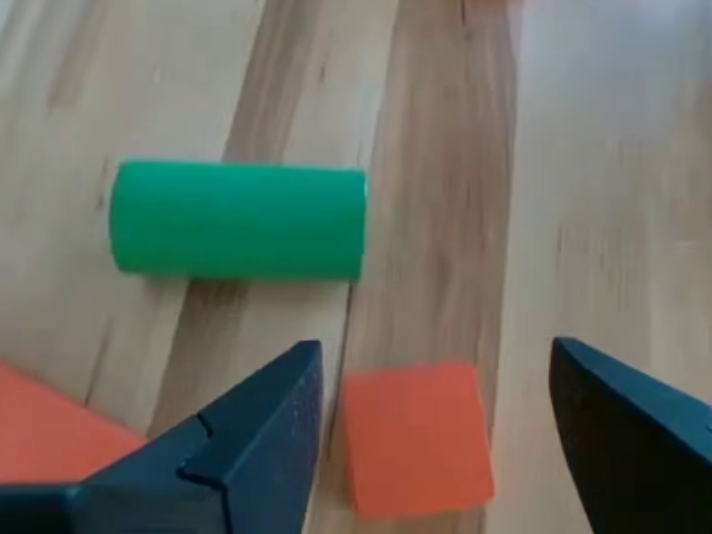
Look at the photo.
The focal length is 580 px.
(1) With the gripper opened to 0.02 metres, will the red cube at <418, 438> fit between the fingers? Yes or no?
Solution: No
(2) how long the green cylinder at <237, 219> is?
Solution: Approx. 0.062 metres
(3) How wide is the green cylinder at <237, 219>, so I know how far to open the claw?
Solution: Approx. 0.029 metres
